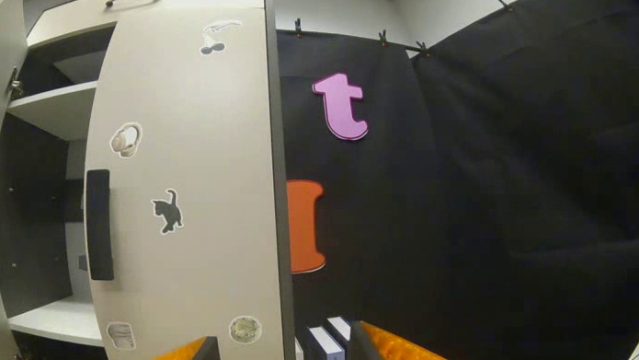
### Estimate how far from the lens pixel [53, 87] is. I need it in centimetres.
roughly 45.4 centimetres

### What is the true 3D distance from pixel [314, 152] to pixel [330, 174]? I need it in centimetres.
roughly 9.6 centimetres

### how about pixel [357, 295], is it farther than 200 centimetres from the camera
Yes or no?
no

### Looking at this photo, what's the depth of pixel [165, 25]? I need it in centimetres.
roughly 38.1 centimetres

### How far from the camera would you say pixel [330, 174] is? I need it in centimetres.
roughly 96.2 centimetres

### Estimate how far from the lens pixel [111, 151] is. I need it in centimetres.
roughly 31.0 centimetres

